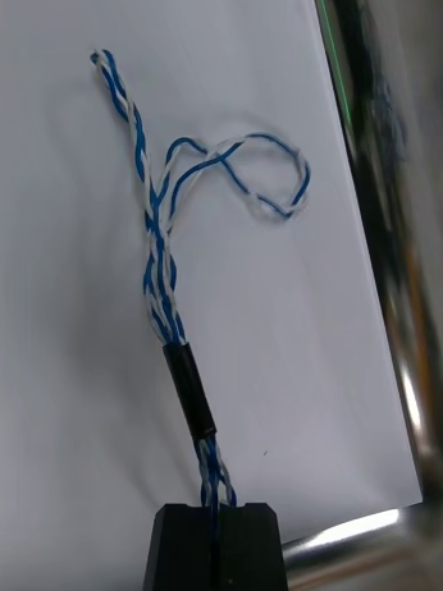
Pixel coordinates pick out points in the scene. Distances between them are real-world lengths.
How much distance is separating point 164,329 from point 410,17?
0.09 meters

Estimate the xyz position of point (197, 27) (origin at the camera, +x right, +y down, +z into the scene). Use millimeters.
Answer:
(-5, -60, 110)

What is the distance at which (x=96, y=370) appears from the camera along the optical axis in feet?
0.43

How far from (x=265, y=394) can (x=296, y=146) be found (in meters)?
0.07

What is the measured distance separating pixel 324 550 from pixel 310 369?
59 mm

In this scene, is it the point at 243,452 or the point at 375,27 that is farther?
the point at 243,452

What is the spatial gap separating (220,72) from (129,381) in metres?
0.08

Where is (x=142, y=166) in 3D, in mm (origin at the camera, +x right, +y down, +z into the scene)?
(-18, -30, 117)

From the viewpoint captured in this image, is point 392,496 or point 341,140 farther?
point 392,496

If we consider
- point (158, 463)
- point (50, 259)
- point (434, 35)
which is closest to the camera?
point (434, 35)

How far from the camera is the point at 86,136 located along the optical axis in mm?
113

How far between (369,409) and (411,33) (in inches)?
3.89

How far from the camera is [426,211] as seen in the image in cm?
12.6

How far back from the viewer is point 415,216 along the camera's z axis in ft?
0.42

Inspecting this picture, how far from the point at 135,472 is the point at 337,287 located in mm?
75

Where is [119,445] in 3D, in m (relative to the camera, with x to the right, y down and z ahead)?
(-0.027, 0.041, 0.138)

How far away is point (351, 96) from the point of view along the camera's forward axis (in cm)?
12.0

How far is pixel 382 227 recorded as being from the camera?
0.13 metres

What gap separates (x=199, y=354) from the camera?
0.13 metres

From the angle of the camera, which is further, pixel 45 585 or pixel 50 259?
pixel 45 585

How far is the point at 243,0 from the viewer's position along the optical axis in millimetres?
110

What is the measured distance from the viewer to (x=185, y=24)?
11.0cm

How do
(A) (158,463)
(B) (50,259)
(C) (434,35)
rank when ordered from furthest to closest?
(A) (158,463), (B) (50,259), (C) (434,35)
